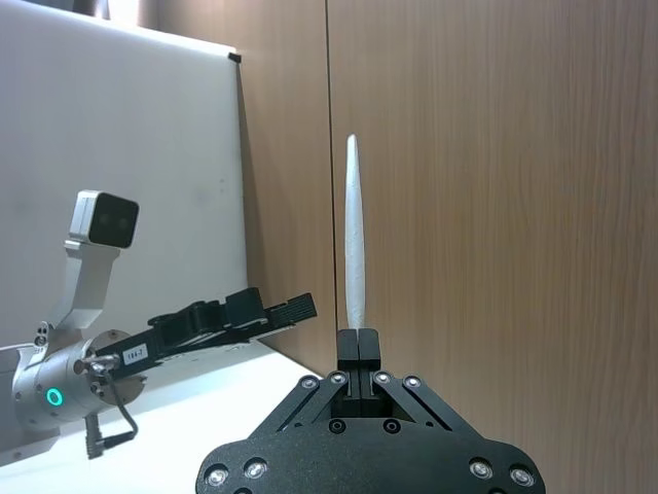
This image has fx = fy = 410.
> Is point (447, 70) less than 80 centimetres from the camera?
yes
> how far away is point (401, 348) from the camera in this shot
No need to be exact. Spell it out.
fifty-nine centimetres
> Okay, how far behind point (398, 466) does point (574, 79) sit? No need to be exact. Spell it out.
twenty-eight centimetres
